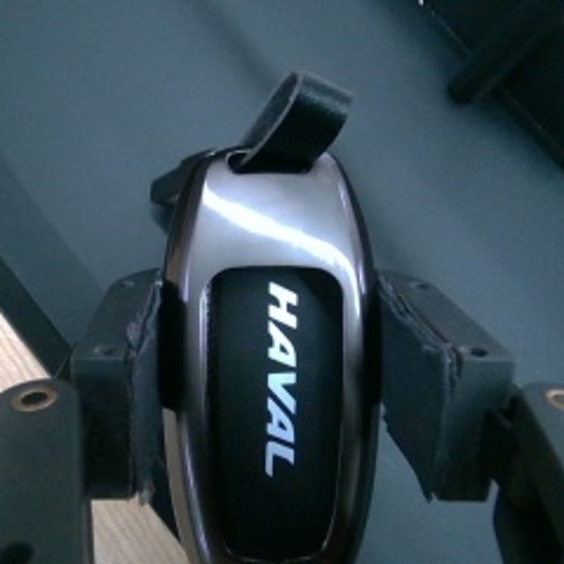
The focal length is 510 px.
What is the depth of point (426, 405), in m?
0.07
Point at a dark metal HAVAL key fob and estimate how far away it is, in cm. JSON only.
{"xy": [269, 379], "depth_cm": 8.4}
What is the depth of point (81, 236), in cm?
15.0
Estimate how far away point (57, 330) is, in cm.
14.6
